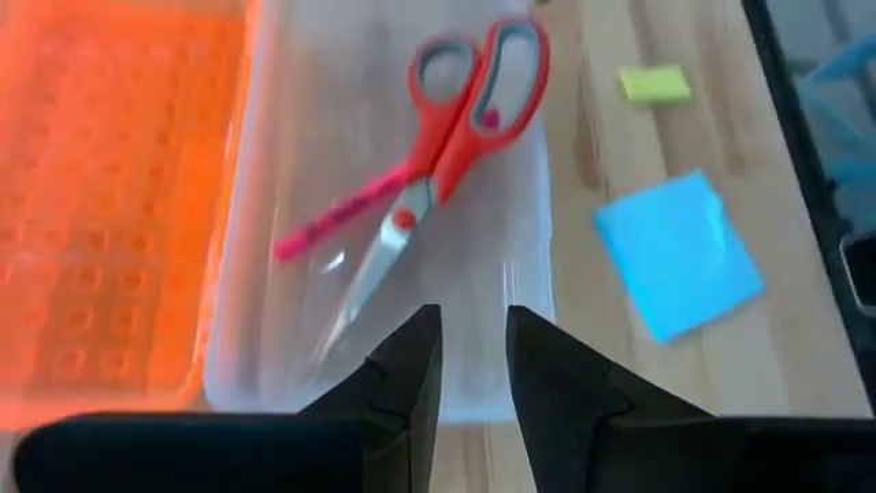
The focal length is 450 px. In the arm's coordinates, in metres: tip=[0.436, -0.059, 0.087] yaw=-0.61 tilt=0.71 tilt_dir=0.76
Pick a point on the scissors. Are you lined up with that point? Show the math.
Scissors: pixel (457, 137)
Spot straight below the gripper: (427, 367)
Gap right in the image ≈ 0.009 m
Gap up in the image ≈ 0.103 m
Image right, in the arm's axes = (cos(yaw), sin(yaw)) = (cos(-0.61), sin(-0.61)) = (0.820, -0.573)
Image up, in the arm's axes = (-sin(yaw), cos(yaw)) = (0.573, 0.820)
Move = gap right × image right + gap up × image up = 0.009 × (0.820, -0.573) + 0.103 × (0.573, 0.820) = (0.066, 0.079) m
Goal = tip + move = (0.436, -0.059) + (0.066, 0.079) = (0.502, 0.020) m
Distance to move = √(0.066² + 0.079²) = 0.103 m
Lined up (within 0.02 m)? 0.103 ≥ 0.02, so no
